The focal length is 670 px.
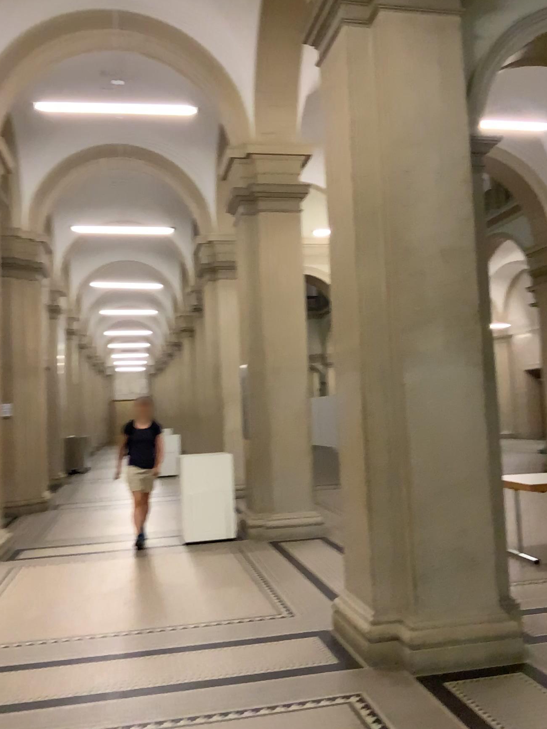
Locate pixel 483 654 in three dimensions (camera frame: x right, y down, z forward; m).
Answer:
(1.18, 1.64, 3.80)

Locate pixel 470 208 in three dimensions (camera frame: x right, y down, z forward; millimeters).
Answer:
(1239, -985, 4234)

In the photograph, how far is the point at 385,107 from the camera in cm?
418

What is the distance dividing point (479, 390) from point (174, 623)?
2.64 metres

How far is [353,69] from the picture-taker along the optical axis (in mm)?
4275

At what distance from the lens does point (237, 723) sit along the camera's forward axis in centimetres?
323

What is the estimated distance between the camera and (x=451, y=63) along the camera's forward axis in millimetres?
4243

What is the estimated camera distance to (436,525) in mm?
3952

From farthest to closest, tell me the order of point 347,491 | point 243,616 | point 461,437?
point 243,616
point 347,491
point 461,437

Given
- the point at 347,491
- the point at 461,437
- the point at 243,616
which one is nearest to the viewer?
the point at 461,437

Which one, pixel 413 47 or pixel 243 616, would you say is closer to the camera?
pixel 413 47

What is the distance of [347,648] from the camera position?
408 cm

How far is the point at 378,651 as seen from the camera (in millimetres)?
3911

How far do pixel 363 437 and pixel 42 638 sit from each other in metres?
2.57

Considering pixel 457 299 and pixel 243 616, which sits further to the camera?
pixel 243 616

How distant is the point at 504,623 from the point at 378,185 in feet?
8.93

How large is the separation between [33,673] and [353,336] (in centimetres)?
278

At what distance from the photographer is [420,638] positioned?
3811mm

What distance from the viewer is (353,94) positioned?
4.29 meters

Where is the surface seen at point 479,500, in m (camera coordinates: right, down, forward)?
(1.24, 0.82, 4.03)

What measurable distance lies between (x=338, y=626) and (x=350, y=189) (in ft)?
9.29

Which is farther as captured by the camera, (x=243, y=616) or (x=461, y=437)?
(x=243, y=616)

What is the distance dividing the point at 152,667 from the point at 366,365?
221cm
